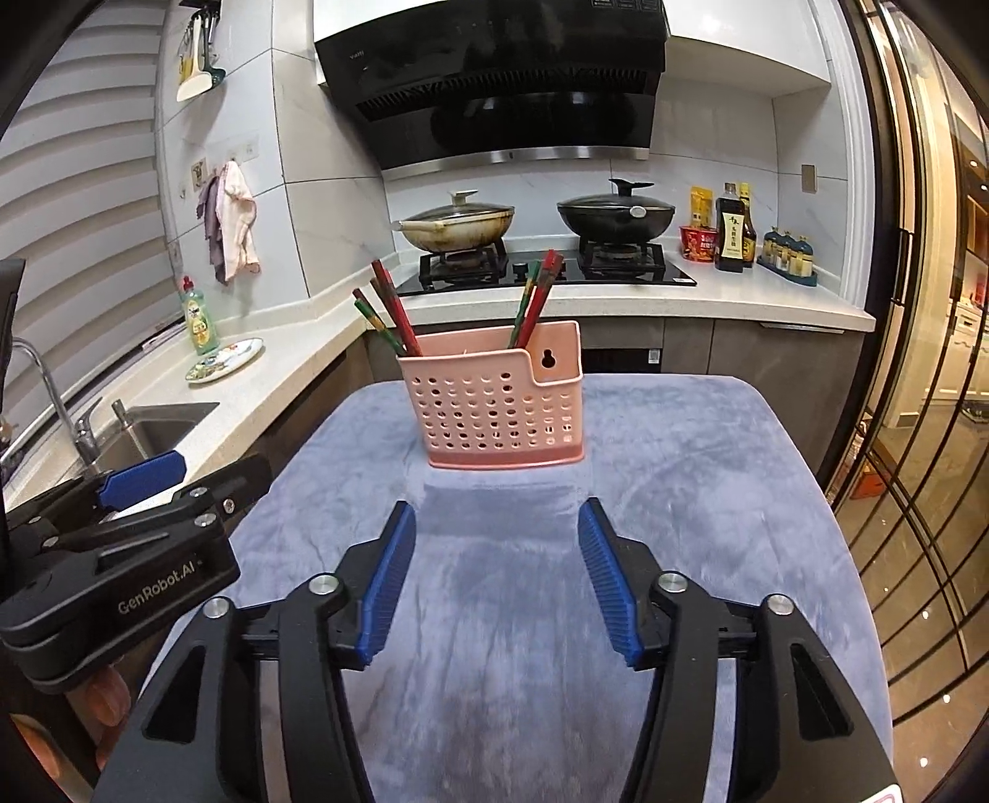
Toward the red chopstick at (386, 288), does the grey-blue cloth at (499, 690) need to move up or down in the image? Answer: up
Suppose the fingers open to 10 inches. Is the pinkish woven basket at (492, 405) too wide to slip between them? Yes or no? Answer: no
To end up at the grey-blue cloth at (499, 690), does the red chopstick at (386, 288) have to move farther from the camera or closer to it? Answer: closer
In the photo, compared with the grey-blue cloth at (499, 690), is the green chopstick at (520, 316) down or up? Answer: up
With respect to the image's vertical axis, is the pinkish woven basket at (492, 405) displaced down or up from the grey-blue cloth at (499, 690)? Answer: up
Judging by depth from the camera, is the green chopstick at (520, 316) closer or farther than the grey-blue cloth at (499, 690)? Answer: farther
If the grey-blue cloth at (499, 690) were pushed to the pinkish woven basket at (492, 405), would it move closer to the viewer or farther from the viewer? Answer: farther
